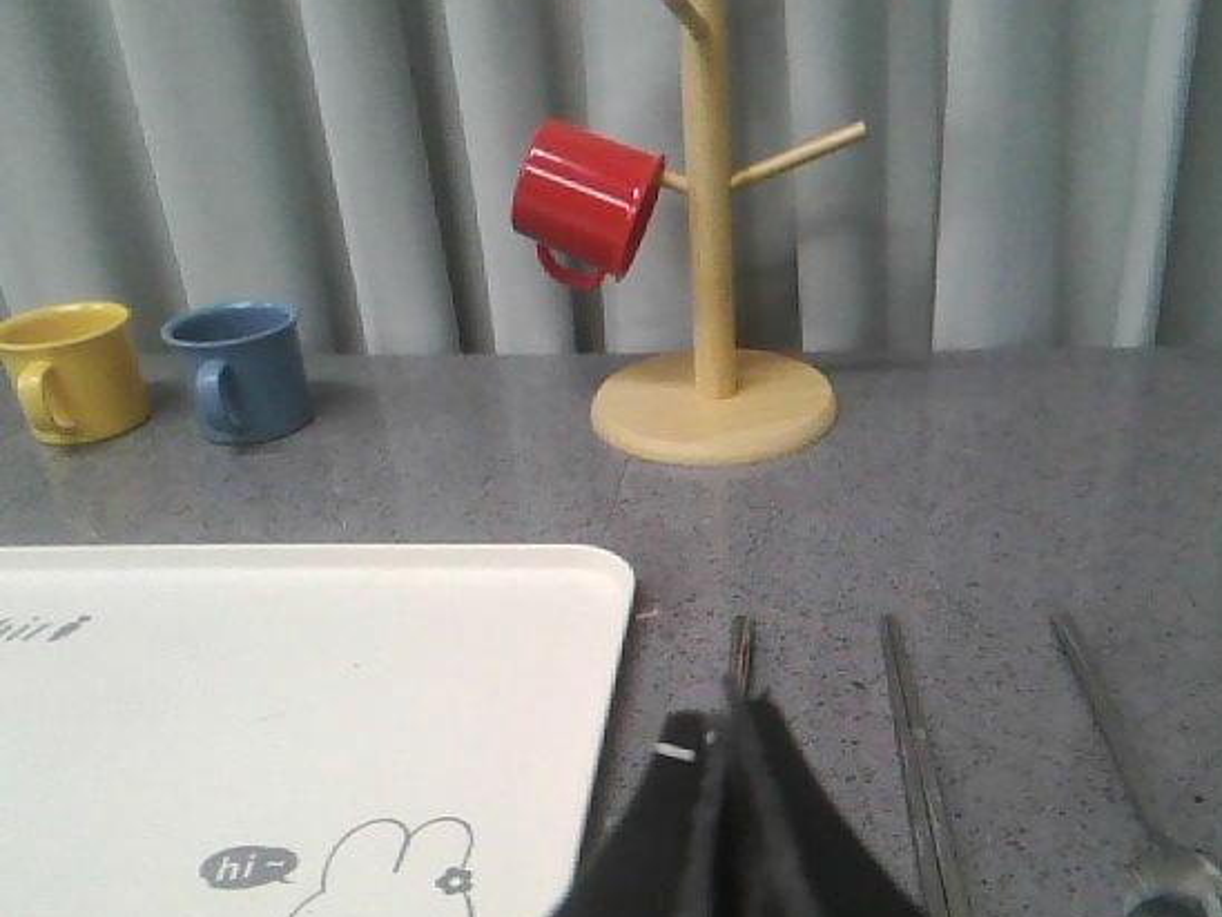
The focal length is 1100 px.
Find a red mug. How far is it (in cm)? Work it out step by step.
Location: (587, 188)
Endpoints: (516, 185), (642, 230)
Span in pixels = sqrt((642 - 516)**2 + (230 - 185)**2) = 134 px
Physical span ~ 7.1 cm
Depth = focal length * physical span / span in pixels = 1100 * 7.1 / 134 = 58.3 cm
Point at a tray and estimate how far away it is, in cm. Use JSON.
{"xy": [299, 768], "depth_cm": 40.6}
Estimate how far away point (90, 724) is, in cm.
42.9
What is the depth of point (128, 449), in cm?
65.0
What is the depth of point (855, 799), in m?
0.38
